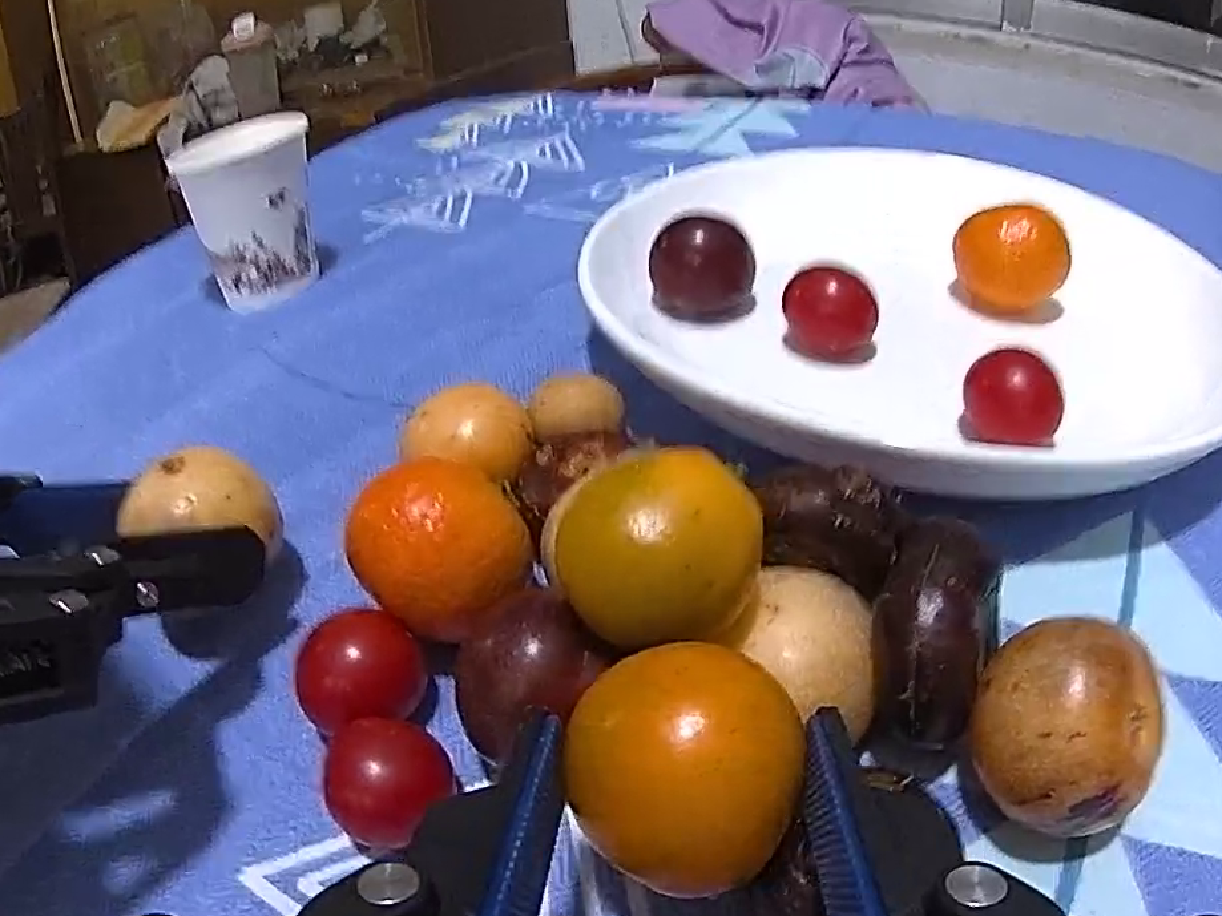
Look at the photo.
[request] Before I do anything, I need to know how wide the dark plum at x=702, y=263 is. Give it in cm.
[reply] Best guess: 3.7 centimetres.
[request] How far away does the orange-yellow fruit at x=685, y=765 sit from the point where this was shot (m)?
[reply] Somewhere near 0.110 metres.
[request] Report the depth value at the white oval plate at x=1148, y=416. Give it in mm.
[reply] I'd say 244 millimetres.
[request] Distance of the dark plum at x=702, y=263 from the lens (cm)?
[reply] The depth is 27.4 centimetres.
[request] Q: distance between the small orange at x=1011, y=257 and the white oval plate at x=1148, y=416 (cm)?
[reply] They're about 7.9 centimetres apart.
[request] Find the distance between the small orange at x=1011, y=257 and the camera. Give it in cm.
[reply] About 27.6 centimetres.
